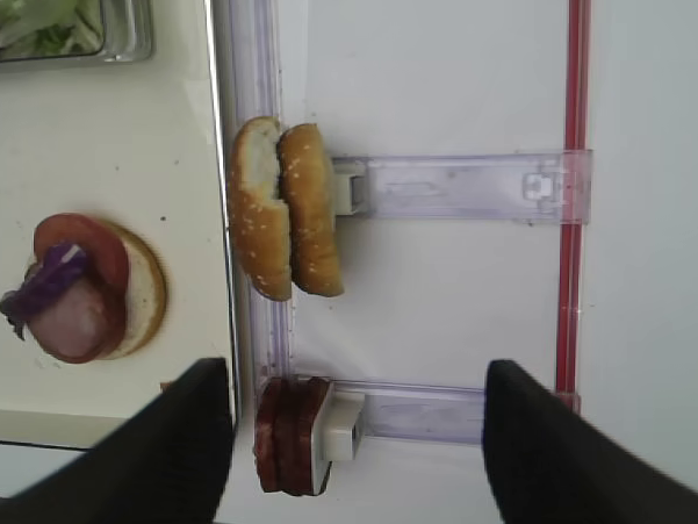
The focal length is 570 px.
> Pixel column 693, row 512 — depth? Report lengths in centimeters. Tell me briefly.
Measured from the camera, pixel column 693, row 512 is 6.7 cm away.
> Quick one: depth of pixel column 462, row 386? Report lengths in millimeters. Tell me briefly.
Seen from the camera, pixel column 462, row 386 lies at a depth of 329 mm.
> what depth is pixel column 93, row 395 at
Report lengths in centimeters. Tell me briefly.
The range from the camera to pixel column 93, row 395 is 37.7 cm.
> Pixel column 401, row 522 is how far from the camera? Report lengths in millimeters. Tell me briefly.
The z-distance from the camera to pixel column 401, row 522 is 355 mm.
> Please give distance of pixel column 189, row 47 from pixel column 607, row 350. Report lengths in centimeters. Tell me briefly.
The straight-line distance between pixel column 189, row 47 and pixel column 607, row 350 is 28.4 cm.
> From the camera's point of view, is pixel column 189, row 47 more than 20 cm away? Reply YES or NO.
YES.
